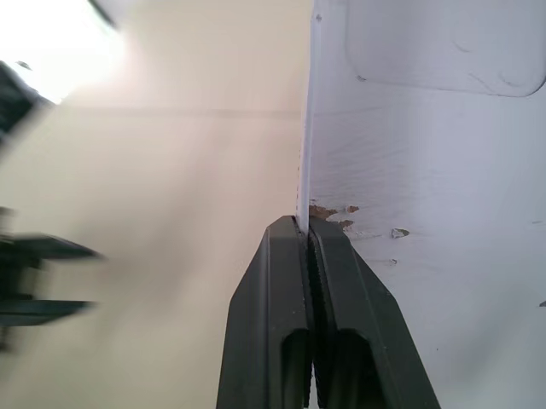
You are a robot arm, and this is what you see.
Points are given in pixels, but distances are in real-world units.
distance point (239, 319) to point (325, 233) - 28 mm.
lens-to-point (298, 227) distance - 85 mm.
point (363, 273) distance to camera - 68 mm.
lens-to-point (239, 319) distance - 62 mm.
